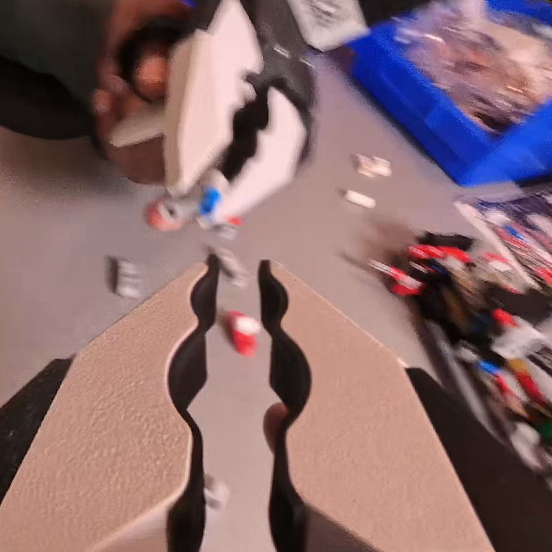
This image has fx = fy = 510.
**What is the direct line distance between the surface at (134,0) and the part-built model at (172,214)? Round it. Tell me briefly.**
Somewhere around 15 cm.

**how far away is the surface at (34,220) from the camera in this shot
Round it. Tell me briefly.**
Approximately 27 cm.

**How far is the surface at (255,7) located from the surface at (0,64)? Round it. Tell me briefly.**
About 18 cm apart.

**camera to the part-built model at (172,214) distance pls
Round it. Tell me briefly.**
Somewhere near 17 cm.

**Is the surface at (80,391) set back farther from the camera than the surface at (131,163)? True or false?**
False.

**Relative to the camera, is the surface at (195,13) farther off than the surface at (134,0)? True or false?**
False.

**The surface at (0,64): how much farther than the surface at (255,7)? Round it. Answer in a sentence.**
That's about 9 cm.

